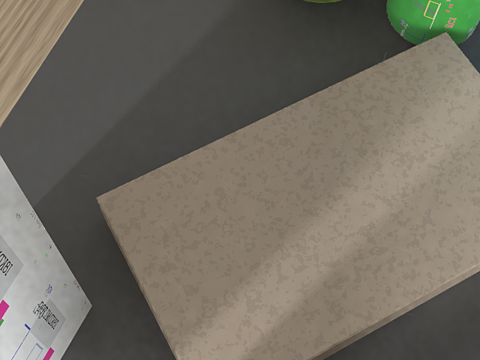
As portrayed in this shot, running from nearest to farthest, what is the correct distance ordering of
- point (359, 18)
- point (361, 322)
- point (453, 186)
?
point (361, 322) < point (453, 186) < point (359, 18)

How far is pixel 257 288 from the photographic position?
1.116ft

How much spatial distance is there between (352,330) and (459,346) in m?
0.062

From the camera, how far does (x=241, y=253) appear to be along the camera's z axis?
1.138 feet

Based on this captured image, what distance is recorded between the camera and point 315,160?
36.7 centimetres

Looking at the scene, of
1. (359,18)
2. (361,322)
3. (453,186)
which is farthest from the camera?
(359,18)

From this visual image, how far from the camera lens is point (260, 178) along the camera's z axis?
0.363m

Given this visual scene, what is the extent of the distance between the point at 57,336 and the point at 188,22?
19.6 centimetres

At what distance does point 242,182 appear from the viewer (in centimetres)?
36.2

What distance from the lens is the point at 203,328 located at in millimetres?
332

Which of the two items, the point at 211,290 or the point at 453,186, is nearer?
the point at 211,290

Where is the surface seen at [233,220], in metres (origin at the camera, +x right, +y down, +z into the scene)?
(-0.003, 0.019, 0.354)

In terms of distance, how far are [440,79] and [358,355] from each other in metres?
0.148

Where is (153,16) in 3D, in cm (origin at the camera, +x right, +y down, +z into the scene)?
(-5.0, -9.5, 43.3)

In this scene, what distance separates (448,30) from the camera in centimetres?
40.7

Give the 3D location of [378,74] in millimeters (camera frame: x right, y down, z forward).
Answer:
(72, -55, 389)

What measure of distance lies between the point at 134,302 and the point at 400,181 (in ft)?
0.466

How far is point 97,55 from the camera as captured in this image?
0.421 metres

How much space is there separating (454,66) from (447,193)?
73mm

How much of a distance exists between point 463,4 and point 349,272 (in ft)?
0.506

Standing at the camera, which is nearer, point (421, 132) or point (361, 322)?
point (361, 322)

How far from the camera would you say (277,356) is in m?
0.328
